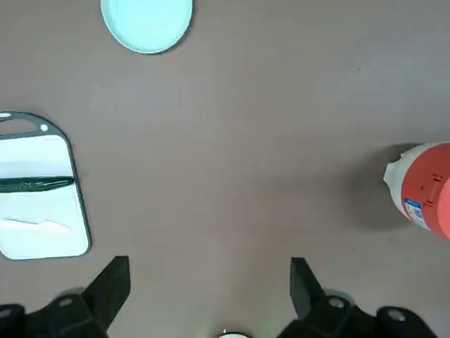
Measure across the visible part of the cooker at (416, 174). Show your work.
Actual size ≈ 15.3 cm
Edges: (416, 146), (416, 224)
Size in the image = 224 - 146 = 78 px
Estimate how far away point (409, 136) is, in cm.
58.8
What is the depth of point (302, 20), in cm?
55.2
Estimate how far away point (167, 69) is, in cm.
58.7
